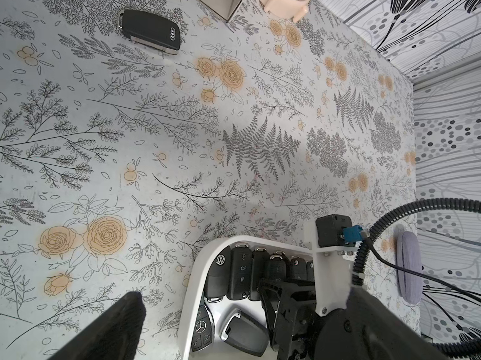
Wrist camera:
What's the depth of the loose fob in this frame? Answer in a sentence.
In camera coordinates, the loose fob has a depth of 0.255 m.
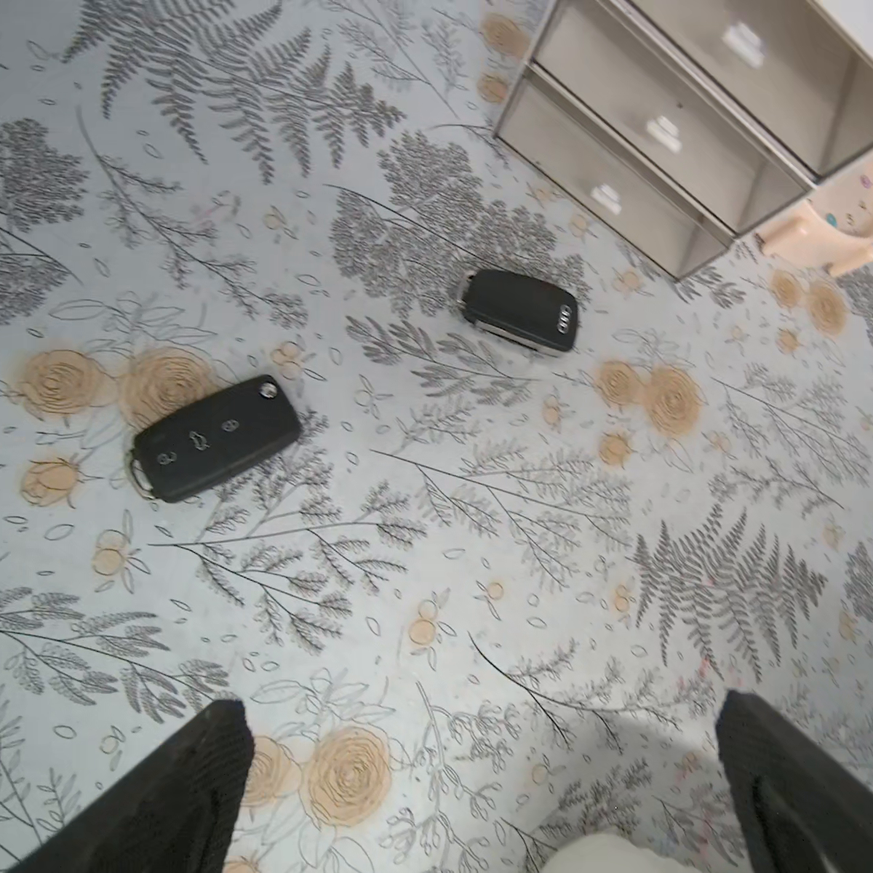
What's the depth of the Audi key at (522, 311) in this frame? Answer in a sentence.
In camera coordinates, the Audi key at (522, 311) has a depth of 0.268 m.
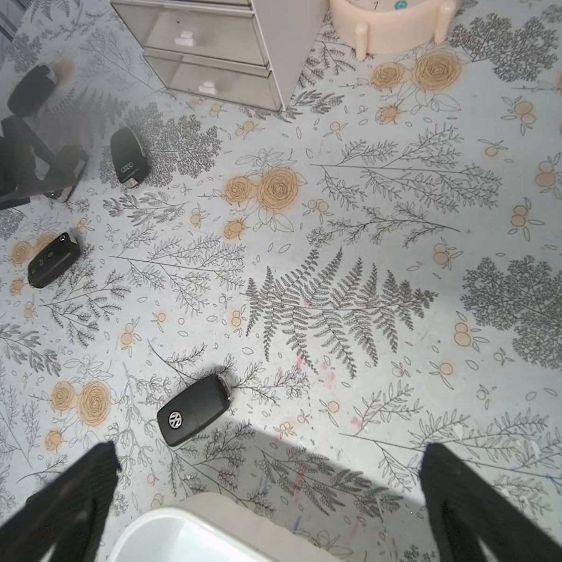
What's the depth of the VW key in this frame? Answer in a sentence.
In camera coordinates, the VW key has a depth of 0.263 m.
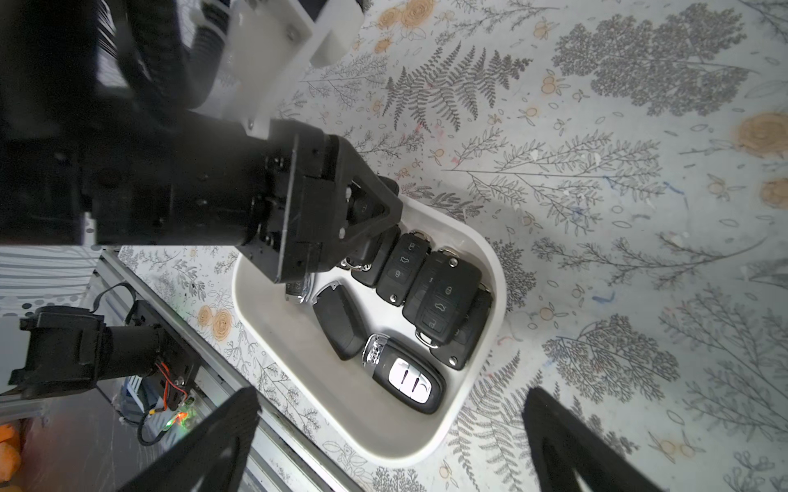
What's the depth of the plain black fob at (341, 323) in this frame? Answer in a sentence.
In camera coordinates, the plain black fob at (341, 323) has a depth of 0.270 m.
